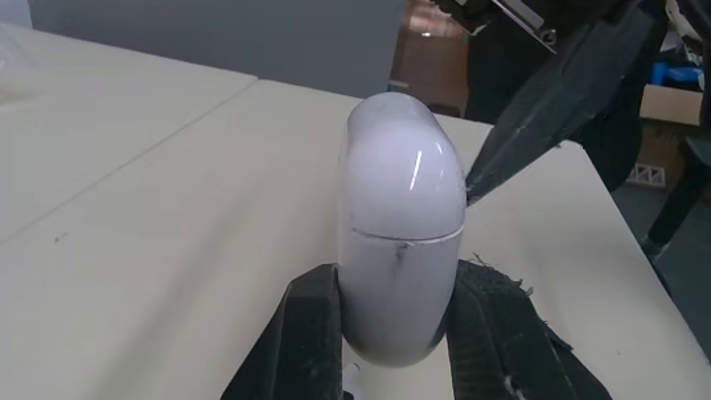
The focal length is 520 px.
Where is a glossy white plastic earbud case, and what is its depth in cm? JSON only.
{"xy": [401, 203], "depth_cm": 7.3}
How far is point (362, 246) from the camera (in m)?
0.08
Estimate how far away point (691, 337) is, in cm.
29.7
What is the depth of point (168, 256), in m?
0.29
